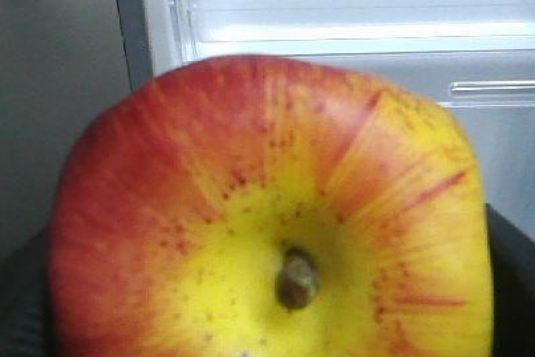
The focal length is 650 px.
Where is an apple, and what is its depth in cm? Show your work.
Pixel: (270, 255)
Endpoints: (51, 238), (486, 238)
Size in pixels = 486 - 51 = 435 px
Real size ≈ 6.0 cm
Distance from the camera = focal length * real size / size in pixels = 650 * 6.0 / 435 = 9.0 cm
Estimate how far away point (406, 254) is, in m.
0.087
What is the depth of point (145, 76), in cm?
45.9
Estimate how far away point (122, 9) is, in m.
0.432
